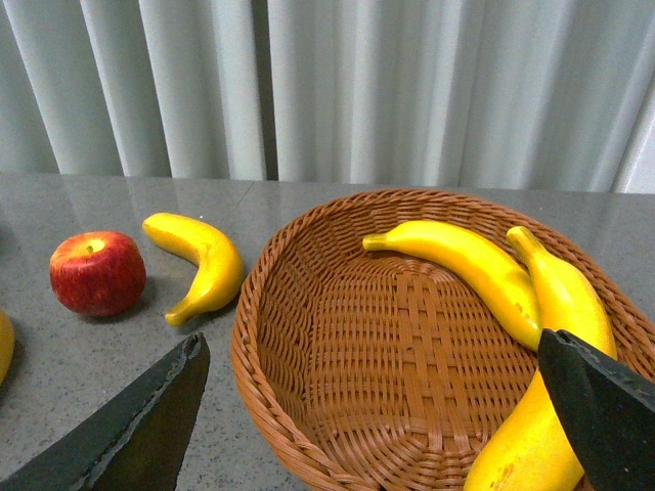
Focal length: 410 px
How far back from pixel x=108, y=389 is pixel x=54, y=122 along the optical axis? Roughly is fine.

~0.33 meters.

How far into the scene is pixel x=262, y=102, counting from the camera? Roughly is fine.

~0.60 meters.

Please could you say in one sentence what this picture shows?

The picture shows a gripper's dark fingers in front of a wicker basket holding bananas, with a red apple and another banana on the grey surface beside it.

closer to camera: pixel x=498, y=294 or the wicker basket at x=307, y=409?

The wicker basket at x=307, y=409.

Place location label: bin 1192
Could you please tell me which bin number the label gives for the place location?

The label gives bin 1192.

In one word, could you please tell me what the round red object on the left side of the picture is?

Apple

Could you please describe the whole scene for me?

A round brown wicker basket sits on a speckled grey surface with yellow bananas inside it. To its left are a red apple and another banana, with part of a yellow object at the left edge. Pale pleated curtains hang in the background, and dark gripper fingers reach in from both sides.

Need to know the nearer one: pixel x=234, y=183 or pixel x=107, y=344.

Pixel x=107, y=344.

